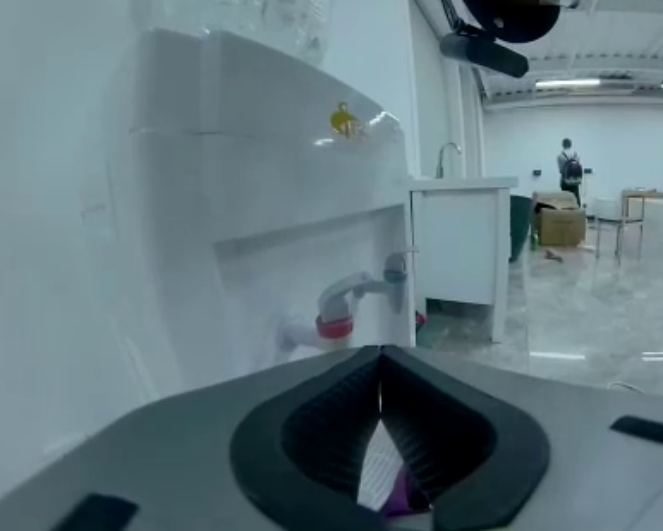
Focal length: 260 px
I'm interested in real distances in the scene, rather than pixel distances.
Euclidean pixel column 550, row 100–pixel column 210, row 69: 6237 mm.
camera-to-pixel column 550, row 100 distance: 3331 mm.
pixel column 311, row 35 z distance from camera: 221 mm.
camera range to pixel column 289, row 377: 92 mm.
distance from camera to pixel column 210, row 69: 100 mm.
pixel column 170, row 64 vs pixel column 538, row 292 nearer camera: Pixel column 170, row 64.
